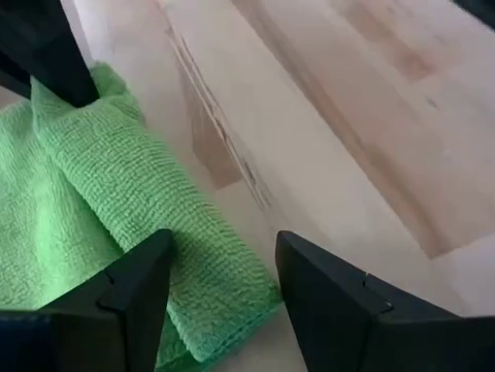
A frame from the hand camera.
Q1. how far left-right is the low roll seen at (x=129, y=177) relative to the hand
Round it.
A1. 3 centimeters left, more or less.

